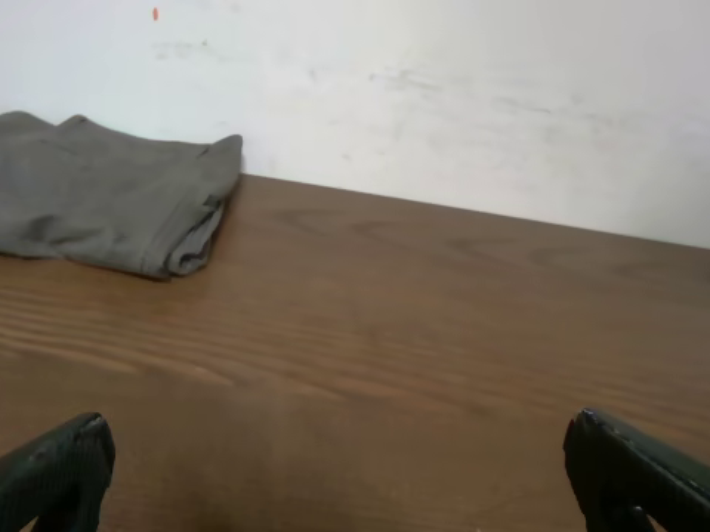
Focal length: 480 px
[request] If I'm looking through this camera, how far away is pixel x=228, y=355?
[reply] 33.6 cm
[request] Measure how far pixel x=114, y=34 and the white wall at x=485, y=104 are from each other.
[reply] 42.2 cm
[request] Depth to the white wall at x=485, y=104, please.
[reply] 56.1 cm
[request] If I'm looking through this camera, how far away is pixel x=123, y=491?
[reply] 24.1 cm
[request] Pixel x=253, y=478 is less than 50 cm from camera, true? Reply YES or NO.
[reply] YES
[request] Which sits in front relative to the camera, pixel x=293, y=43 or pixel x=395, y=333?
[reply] pixel x=395, y=333
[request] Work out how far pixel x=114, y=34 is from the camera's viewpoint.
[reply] 51.4 cm
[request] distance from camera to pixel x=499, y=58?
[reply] 53.5 cm
